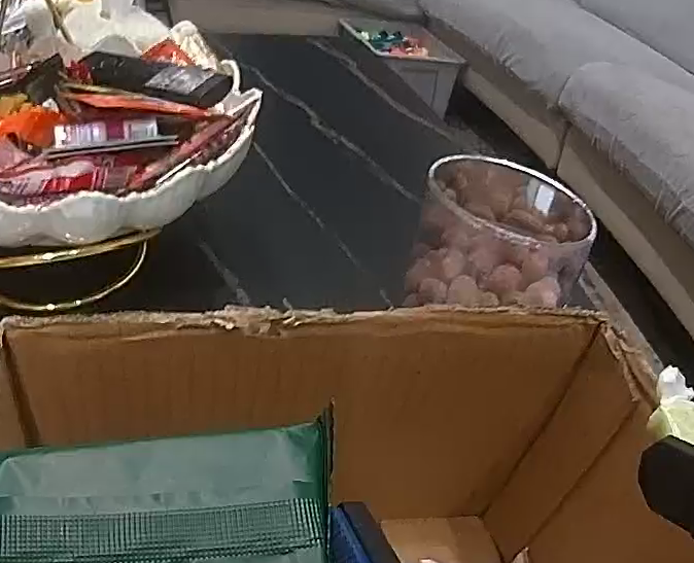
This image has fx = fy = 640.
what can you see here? a cardboard box, green packet, clear tub, snack bowl, dark table, grey sofa
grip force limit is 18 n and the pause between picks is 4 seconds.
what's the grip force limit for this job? the grip force limit is 18 n.
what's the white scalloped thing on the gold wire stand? it's a decorative bowl filled with wrapped snacks or sweets.
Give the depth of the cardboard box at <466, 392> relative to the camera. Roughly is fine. 10 in
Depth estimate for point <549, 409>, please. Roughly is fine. 11 in
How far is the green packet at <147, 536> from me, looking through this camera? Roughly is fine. 4 in
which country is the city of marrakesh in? morocco
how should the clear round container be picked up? grip it gently around the sides and keep it upright so nothing spills out.
